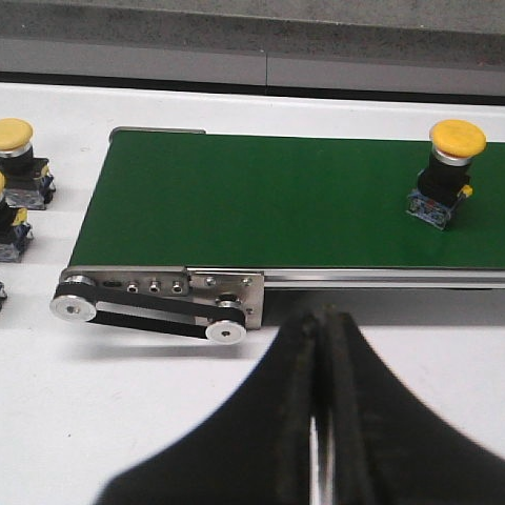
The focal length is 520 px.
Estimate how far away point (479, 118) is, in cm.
62.9
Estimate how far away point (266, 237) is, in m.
0.372
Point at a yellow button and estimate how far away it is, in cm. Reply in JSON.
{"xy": [457, 137], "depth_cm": 36.3}
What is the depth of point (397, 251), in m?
0.373
